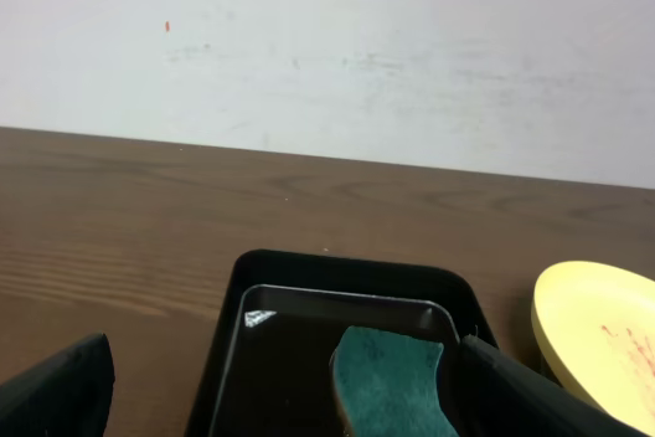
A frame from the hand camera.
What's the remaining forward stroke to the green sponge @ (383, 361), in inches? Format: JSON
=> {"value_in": 4.8}
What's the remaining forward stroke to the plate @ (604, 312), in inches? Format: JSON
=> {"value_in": 7.4}
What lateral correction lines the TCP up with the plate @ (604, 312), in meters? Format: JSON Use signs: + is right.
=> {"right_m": 0.264}
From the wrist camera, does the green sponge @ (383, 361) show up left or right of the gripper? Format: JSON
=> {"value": "right"}
